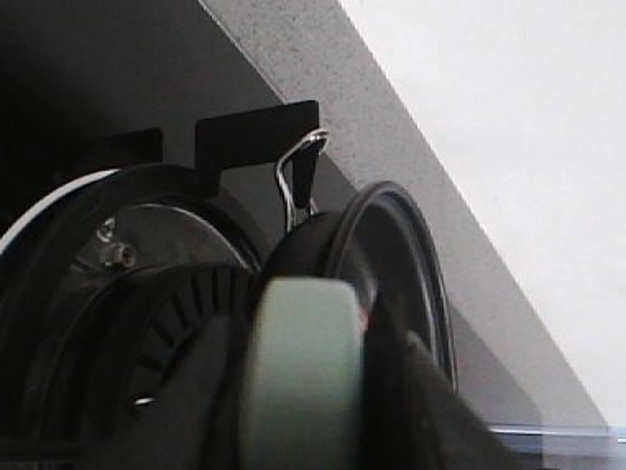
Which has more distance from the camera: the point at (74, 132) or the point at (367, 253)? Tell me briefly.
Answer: Farther: the point at (367, 253)
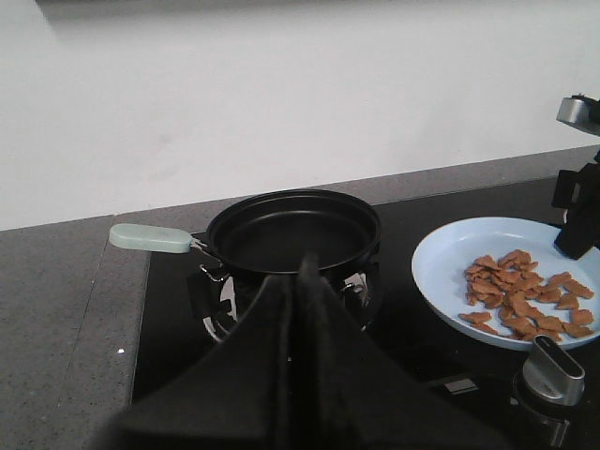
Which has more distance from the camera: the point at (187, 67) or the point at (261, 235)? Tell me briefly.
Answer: Farther: the point at (187, 67)
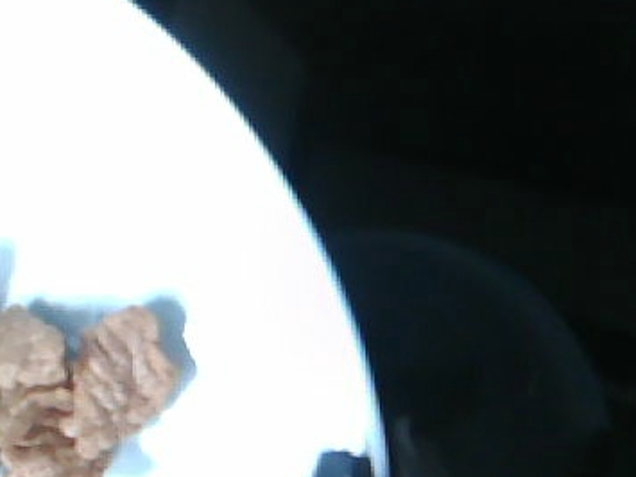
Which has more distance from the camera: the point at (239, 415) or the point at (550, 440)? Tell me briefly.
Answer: Farther: the point at (550, 440)
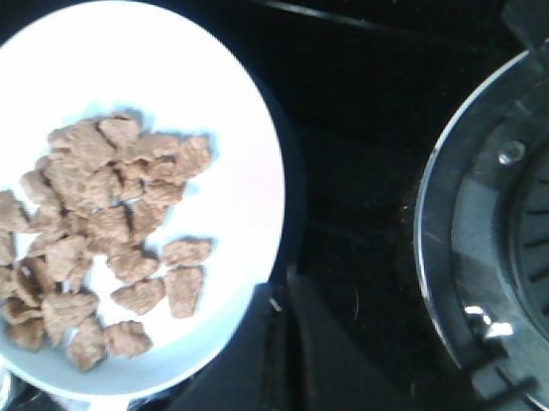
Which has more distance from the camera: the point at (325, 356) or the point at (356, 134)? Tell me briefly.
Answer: Farther: the point at (356, 134)
